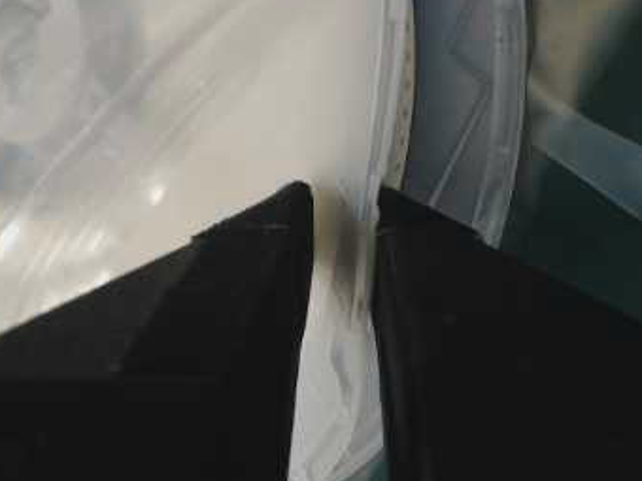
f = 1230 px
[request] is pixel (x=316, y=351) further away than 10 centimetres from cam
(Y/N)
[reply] Y.
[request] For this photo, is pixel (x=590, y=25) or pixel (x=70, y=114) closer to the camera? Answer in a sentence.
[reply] I'd say pixel (x=590, y=25).
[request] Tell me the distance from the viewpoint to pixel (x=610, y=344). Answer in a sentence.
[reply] It's about 9.3 centimetres away.
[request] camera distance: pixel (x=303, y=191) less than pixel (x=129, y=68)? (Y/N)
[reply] Y.
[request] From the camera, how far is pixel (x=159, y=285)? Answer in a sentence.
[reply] I'd say 11.3 centimetres.
